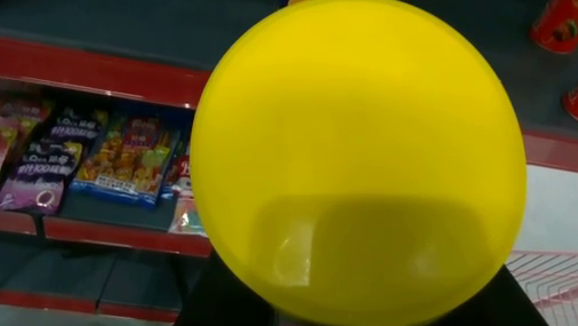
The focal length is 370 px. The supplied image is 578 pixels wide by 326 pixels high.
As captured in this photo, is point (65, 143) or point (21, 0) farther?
point (65, 143)

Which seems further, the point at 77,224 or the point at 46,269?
the point at 46,269

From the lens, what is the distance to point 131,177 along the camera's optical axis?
73.4 cm

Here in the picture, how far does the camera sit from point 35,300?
1.04m

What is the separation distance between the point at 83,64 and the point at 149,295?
32.54 inches

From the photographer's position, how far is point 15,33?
1.233 ft

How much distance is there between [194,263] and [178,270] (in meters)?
0.05

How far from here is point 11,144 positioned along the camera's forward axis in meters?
0.74

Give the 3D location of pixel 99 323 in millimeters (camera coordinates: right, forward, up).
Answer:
(-515, 1042, -438)

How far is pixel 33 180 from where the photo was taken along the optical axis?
2.387 feet

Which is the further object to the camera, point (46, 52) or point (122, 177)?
point (122, 177)

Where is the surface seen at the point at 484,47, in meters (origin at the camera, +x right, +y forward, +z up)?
(0.263, 0.485, 0.155)

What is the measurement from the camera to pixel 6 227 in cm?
72.6

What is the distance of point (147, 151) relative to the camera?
30.41 inches

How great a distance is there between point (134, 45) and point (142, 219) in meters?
0.42

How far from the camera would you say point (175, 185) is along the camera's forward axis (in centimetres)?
75.3

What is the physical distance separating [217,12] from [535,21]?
17.23 inches

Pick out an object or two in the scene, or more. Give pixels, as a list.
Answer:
- yellow-lidded can [358, 157]
